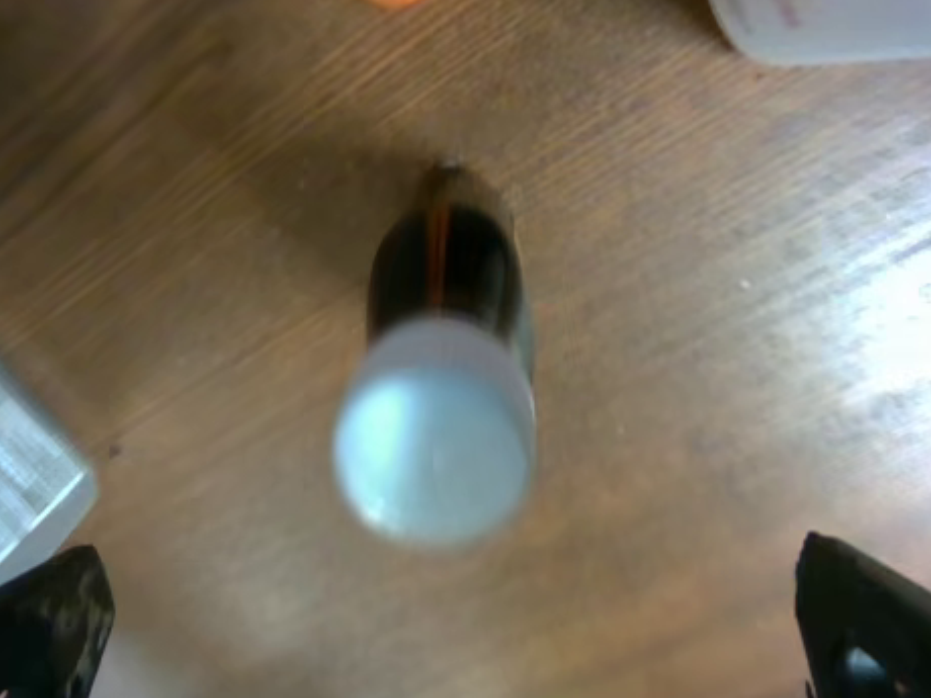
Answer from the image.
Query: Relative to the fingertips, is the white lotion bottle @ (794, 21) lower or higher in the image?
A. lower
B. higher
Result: B
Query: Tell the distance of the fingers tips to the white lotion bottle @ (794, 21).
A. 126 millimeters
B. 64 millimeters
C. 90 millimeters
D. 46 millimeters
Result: A
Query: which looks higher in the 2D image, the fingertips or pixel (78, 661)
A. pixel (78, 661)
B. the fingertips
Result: B
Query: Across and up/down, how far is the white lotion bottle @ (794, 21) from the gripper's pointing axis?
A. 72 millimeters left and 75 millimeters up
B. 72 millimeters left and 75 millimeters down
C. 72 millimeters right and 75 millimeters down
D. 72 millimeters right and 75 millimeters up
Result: D
